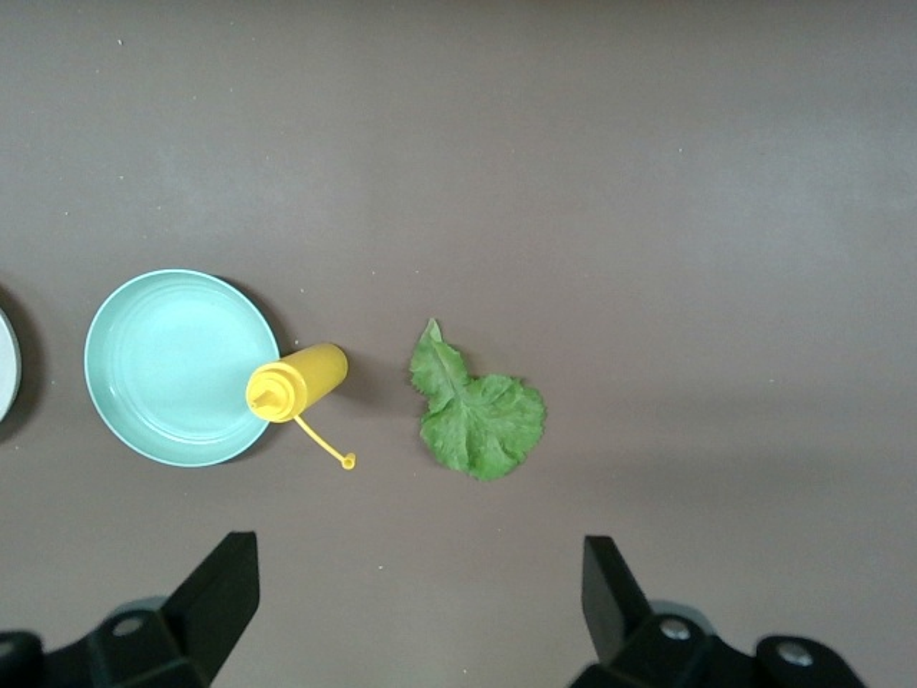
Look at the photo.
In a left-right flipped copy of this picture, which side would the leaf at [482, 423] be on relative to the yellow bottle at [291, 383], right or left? Left
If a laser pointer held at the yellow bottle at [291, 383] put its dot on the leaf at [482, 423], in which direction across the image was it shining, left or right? Right
